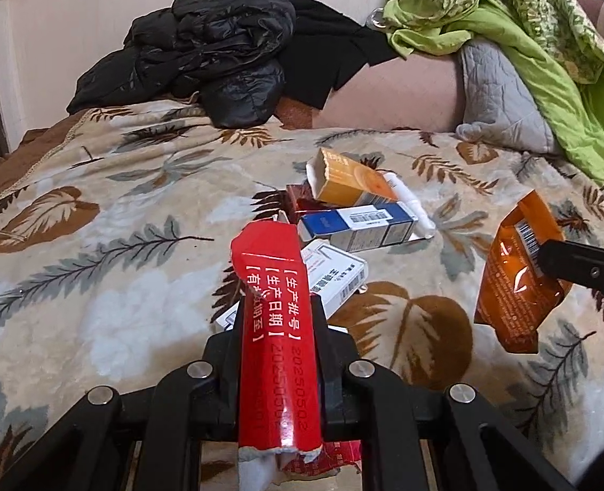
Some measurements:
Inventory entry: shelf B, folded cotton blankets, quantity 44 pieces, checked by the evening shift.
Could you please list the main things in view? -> Small boxes, an orange packet, a red package, black gripper parts, patterned bedding, dark clothing, pillows, green fabric
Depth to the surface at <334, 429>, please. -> 2.7 inches
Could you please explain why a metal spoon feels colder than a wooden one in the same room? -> Metal conducts heat away from your hand faster than wood does, so it feels colder even at the same temperature.
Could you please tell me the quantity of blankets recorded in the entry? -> 44 pieces
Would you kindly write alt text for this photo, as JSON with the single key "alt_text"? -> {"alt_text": "A black gripper holds a red package with printed text above a leaf-patterned bedspread, with small boxes and an orange packet nearby."}
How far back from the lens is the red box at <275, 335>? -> 3.1 inches
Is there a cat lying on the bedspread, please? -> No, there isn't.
